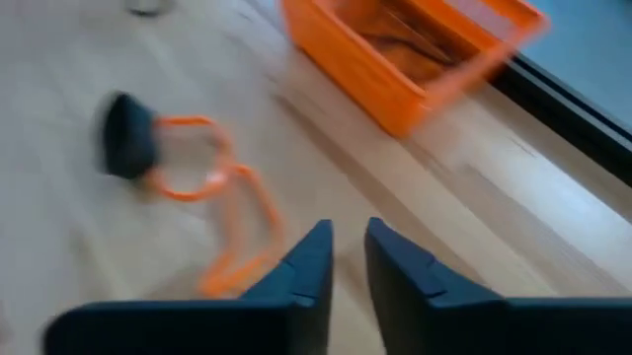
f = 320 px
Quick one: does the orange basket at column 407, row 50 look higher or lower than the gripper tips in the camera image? Higher
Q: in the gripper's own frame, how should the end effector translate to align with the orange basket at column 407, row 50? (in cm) Right 5.4 centimetres / up 6.0 centimetres
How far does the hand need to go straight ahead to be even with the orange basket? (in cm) 16.9 centimetres
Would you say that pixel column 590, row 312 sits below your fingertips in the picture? Yes
